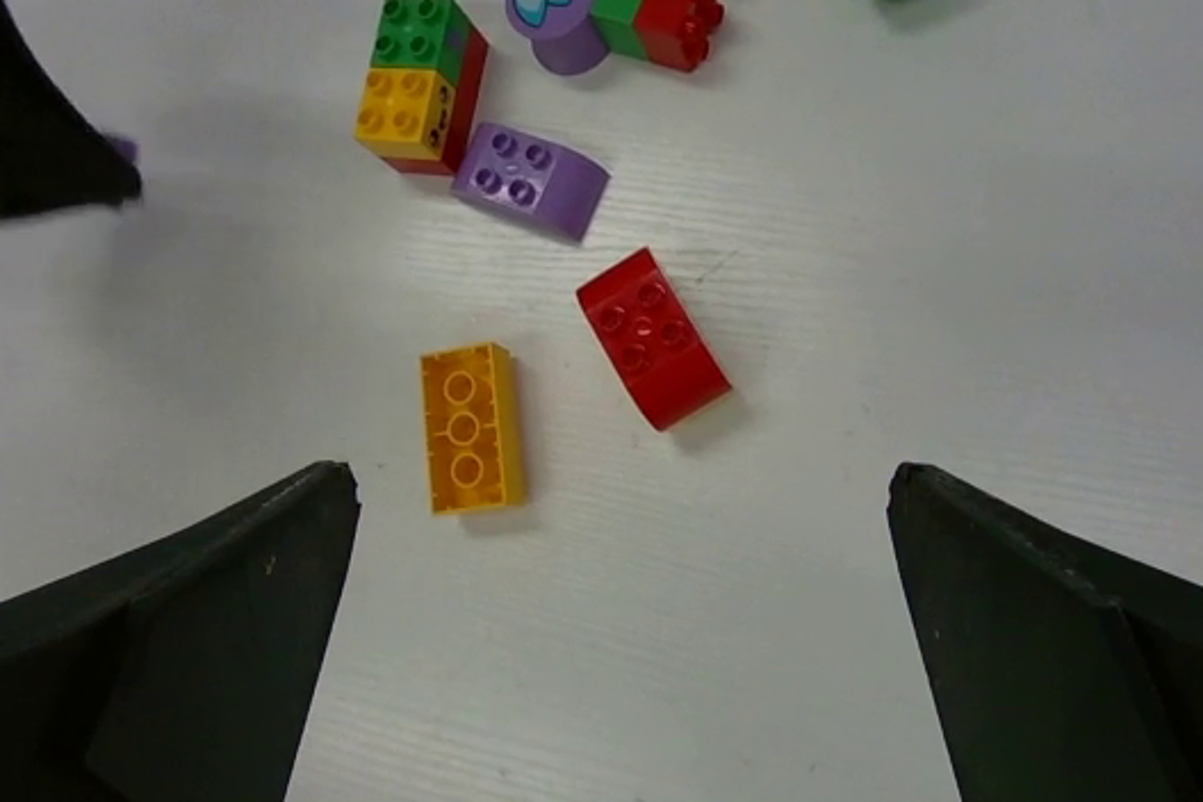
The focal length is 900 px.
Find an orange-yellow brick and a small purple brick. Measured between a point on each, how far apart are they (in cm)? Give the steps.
Orange-yellow brick: pixel (470, 395), depth ≈ 34.6 cm
Small purple brick: pixel (520, 176), depth ≈ 35.9 cm
Difference in the image plane ≈ 8.9 cm
Depth difference = 35.9 - 34.6 = 1.3 cm
Straight-line distance = √(difference in the image plane² + depth difference²) = √(8.9² + 1.3²) = 9.0 cm
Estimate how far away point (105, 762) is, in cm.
8.0
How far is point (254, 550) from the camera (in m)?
0.112
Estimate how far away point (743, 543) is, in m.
0.329
